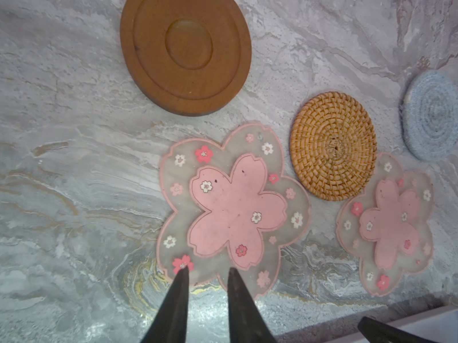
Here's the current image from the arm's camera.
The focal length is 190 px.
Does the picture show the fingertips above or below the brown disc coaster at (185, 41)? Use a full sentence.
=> In the picture, the fingertips are below the brown disc coaster at (185, 41).
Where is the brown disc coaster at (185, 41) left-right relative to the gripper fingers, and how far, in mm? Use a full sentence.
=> The side-to-side move that centers the gripper on the brown disc coaster at (185, 41) is 20mm left.
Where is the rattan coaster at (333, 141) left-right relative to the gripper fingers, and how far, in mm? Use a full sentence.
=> The side-to-side move that centers the gripper on the rattan coaster at (333, 141) is 132mm right.
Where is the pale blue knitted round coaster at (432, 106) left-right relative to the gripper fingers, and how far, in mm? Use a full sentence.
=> The side-to-side move that centers the gripper on the pale blue knitted round coaster at (432, 106) is 282mm right.
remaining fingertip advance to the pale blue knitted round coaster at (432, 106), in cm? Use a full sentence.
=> Ignoring sideways offset, the pale blue knitted round coaster at (432, 106) is ahead of the fingertips along the gripper's pointing direction by 18.6cm.
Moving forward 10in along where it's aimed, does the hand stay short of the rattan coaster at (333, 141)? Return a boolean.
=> False
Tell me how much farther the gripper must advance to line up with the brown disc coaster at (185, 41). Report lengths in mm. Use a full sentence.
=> Depth-wise, along the approach, the brown disc coaster at (185, 41) lies in front of the fingers by 130mm.
